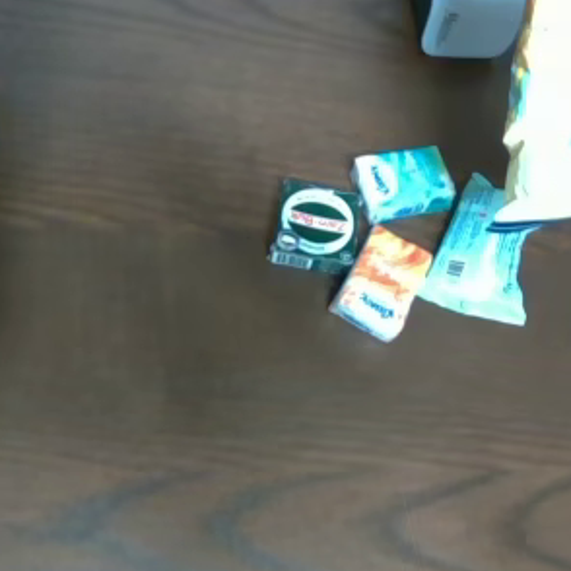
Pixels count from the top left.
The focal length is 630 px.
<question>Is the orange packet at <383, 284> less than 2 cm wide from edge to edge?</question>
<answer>No</answer>
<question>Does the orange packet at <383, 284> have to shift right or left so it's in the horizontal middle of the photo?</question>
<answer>Left</answer>
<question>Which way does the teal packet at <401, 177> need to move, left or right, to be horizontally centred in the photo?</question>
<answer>Left</answer>
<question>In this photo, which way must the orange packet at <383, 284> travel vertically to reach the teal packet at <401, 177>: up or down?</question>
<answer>Up</answer>
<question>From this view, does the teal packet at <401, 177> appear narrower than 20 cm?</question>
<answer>Yes</answer>
